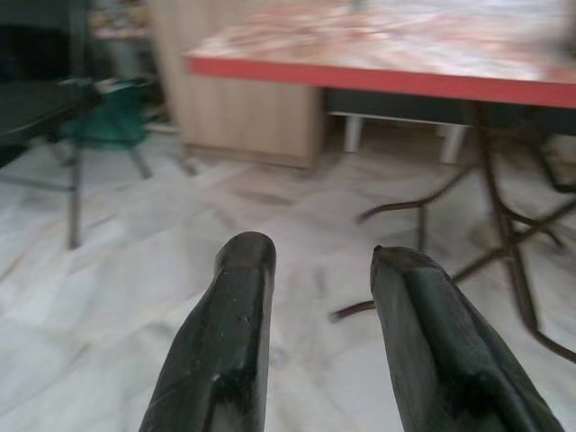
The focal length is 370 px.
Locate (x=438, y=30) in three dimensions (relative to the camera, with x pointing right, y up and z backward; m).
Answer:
(0.177, 0.223, -0.429)

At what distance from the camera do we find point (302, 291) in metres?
1.07

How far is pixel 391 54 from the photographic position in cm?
35.7

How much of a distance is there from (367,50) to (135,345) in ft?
2.96

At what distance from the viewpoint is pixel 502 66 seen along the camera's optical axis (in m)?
0.32

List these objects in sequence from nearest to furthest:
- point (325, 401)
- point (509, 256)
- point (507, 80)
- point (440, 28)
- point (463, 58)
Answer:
point (507, 80) → point (463, 58) → point (440, 28) → point (509, 256) → point (325, 401)

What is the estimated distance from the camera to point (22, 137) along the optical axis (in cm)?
100.6

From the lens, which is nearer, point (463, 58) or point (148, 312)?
point (463, 58)

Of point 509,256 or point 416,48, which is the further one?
point 509,256

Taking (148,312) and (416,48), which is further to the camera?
(148,312)

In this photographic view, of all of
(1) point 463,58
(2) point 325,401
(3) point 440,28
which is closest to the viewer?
(1) point 463,58

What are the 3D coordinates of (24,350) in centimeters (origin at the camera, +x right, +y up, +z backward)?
(-68.1, -34.1, -93.9)

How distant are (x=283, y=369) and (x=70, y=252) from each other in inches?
32.25

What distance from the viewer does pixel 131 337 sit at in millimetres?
965

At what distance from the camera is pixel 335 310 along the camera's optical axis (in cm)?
101.7

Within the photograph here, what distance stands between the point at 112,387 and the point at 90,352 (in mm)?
124

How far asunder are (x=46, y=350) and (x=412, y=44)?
1075 millimetres

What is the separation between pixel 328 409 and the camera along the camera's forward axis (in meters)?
0.82

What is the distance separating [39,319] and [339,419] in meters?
0.85

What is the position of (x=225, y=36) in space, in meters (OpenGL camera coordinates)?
(-0.076, 0.215, -0.429)

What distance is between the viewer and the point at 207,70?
37.7 centimetres

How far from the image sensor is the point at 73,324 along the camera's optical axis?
0.99m

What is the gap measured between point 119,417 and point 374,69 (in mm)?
893
